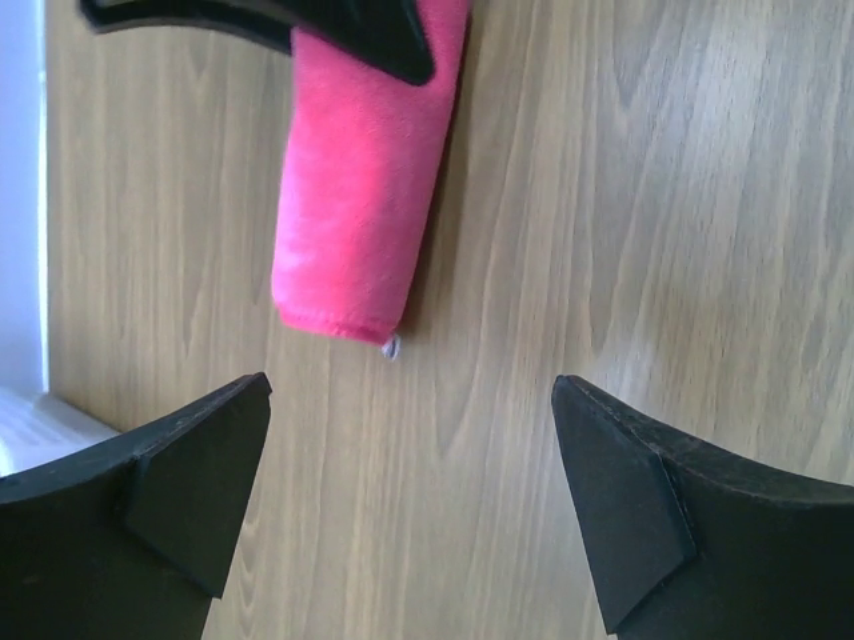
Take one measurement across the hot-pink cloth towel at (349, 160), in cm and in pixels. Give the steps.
Actual span: about 6.3 cm
Edges: (287, 151), (436, 174)
Apparent span = sqrt((436 - 287)^2 + (174 - 151)^2) = 151 px
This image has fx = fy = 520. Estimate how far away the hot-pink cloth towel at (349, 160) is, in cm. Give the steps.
Distance from the camera = focal length * actual span / apparent span = 520 * 6.3 / 151 = 21.7 cm
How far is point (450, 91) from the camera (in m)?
0.222
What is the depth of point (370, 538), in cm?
29.5
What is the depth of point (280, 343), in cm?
32.2
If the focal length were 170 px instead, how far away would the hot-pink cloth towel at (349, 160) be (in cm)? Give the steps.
Distance from the camera = focal length * actual span / apparent span = 170 * 6.3 / 151 = 7.1 cm
